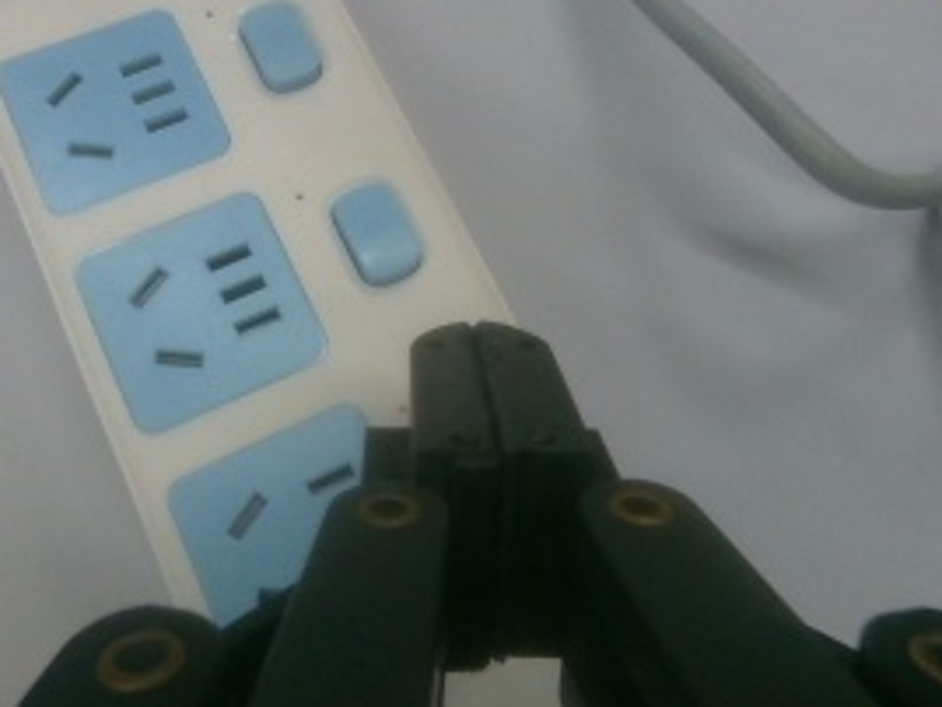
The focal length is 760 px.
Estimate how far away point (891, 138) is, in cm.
18.5
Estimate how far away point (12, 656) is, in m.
0.139
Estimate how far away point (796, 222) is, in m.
0.176
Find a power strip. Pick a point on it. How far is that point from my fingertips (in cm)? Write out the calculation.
Where the fingertips would meet: at (465, 380), depth ≈ 11.2 cm
Power strip: at (250, 236), depth ≈ 13.3 cm
Forward = object depth − fingertip depth = 13.3 − 11.2 = 2.1 cm
Right of the fingertips ≈ -3.6 cm
Down from the fingertips ≈ -2.4 cm
Total distance = √(forward² + right² + down²) = √(2.1² + (-3.6)² + (-2.4)²) = 4.8 cm
